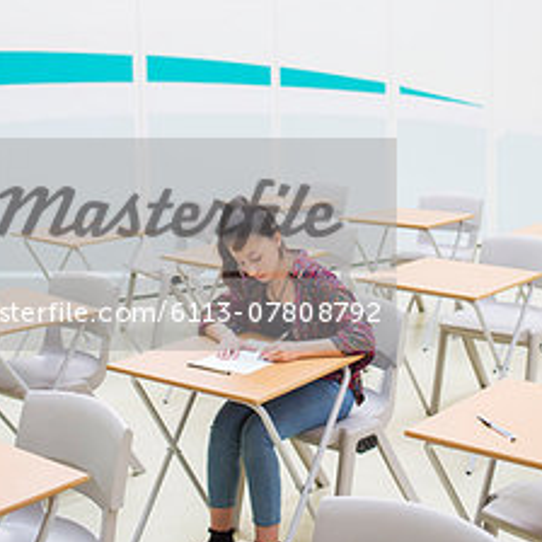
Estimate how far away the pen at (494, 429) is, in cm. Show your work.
Edges: (476, 416), (516, 441)
Physical span across the view ≈ 12.0 cm
Span in pixels = sqrt((516 - 476)^2 + (441 - 416)^2) = 47 px
Focal length ≈ 970 px
Depth = focal length * physical span / span in pixels = 970 * 12.0 / 47 = 247.7 cm
